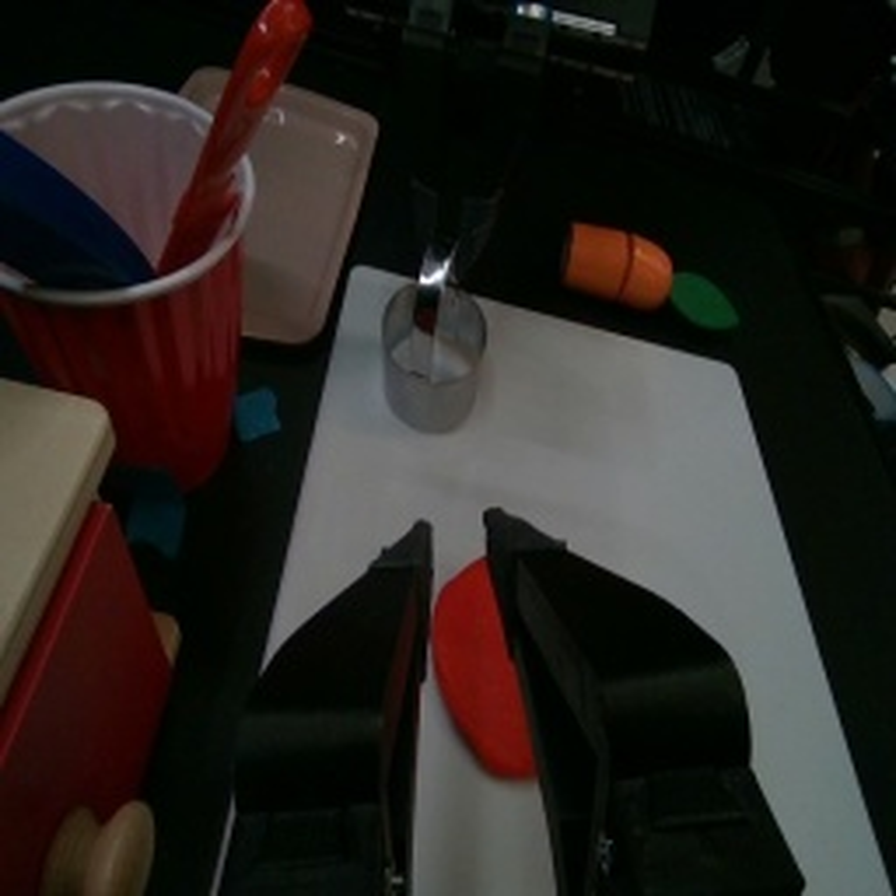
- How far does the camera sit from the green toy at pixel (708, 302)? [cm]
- ~39.1 centimetres
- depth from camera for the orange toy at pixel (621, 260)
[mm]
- ~363 millimetres
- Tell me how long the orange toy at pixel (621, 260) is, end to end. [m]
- ~0.073 metres
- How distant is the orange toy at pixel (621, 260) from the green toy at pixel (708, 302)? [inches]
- ~3.1 inches
